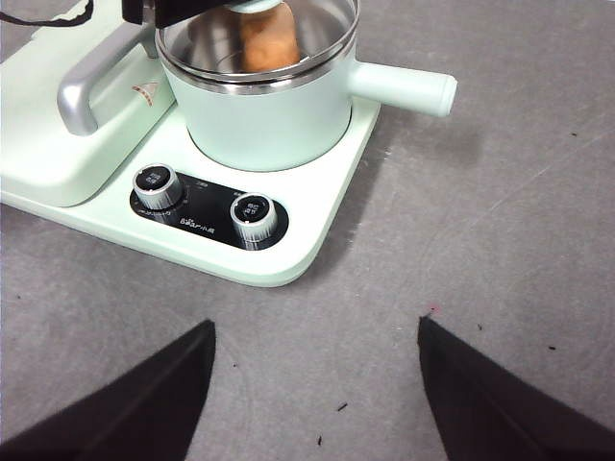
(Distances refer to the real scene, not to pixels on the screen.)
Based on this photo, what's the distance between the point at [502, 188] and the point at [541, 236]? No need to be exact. 59 millimeters
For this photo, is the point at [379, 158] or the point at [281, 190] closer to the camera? the point at [281, 190]
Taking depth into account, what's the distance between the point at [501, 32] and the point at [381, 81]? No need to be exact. 328 millimeters
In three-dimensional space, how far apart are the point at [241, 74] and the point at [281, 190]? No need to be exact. 98 millimeters
